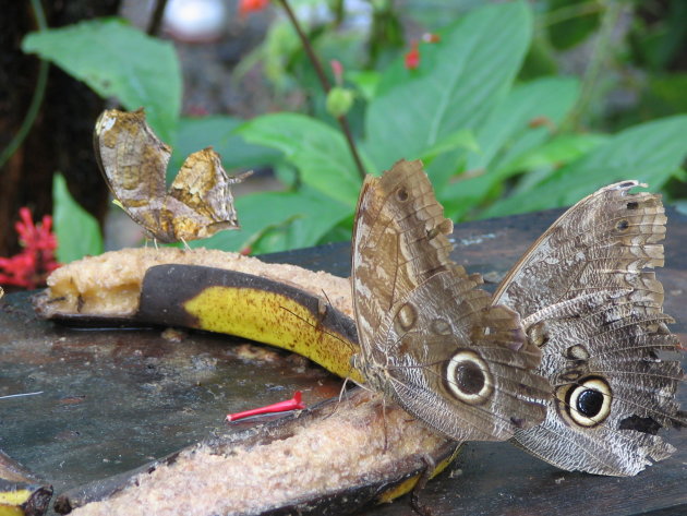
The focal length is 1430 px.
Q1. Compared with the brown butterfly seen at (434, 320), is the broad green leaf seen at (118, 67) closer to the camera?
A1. No

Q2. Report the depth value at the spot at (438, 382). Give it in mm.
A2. 446 millimeters

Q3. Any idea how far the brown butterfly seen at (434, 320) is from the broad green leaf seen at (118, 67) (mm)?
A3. 338 millimeters

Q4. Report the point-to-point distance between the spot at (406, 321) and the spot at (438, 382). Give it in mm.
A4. 22 millimeters

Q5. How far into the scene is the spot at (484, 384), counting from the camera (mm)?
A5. 443 millimeters

